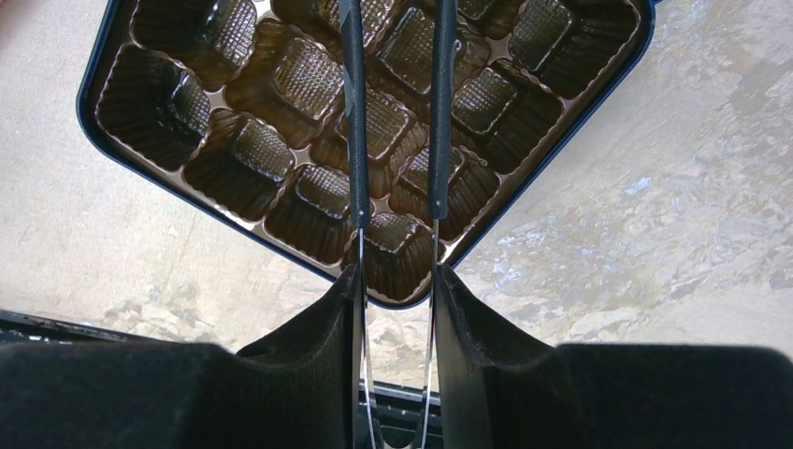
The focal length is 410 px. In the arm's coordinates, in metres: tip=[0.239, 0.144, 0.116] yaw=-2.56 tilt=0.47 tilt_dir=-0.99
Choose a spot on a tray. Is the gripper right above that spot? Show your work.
Tray: pixel (210, 98)
Spot straight below the gripper: (401, 193)
Gap right in the image ~ -0.081 m
Gap up in the image ~ 0.056 m
Image right, in the arm's axes = (cos(yaw), sin(yaw)) = (cos(-2.56), sin(-2.56)) = (-0.836, -0.549)
Image up, in the arm's axes = (-sin(yaw), cos(yaw)) = (0.549, -0.836)
Move = gap right * image right + gap up * image up = -0.081 * (-0.836, -0.549) + 0.056 * (0.549, -0.836) = (0.098, -0.002) m
Goal = tip + move = (0.239, 0.144) + (0.098, -0.002) = (0.337, 0.142) m
Distance to move = sqrt(0.098**2 + (-0.002)**2) = 0.098 m
Lined up (within 0.02 m)? 0.098 >= 0.02, so no
